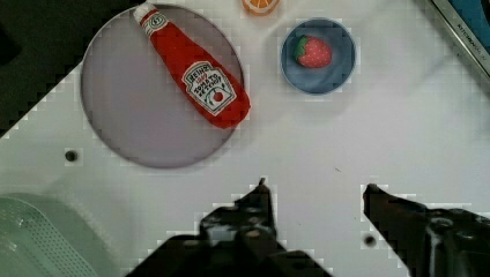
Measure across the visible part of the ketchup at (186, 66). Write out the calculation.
Actual size ~ 6.0 cm
Edges: (174, 79), (204, 49)
Size in pixels = sqrt((204 - 174)**2 + (79 - 49)**2) = 42 px
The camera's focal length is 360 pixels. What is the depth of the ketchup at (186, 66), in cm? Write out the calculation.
Distance from the camera = focal length * actual size / size in pixels = 360 * 6.0 / 42 = 51.4 cm
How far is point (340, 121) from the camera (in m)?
0.563
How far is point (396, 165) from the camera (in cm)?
55.5
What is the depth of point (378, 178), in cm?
55.5
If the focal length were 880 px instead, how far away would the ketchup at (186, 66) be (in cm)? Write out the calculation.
Distance from the camera = focal length * actual size / size in pixels = 880 * 6.0 / 42 = 125.7 cm
